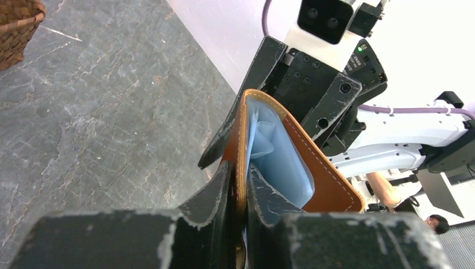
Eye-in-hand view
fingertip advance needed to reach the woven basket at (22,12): 17 cm
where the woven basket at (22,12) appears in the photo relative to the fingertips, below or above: Above
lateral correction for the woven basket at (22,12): Left
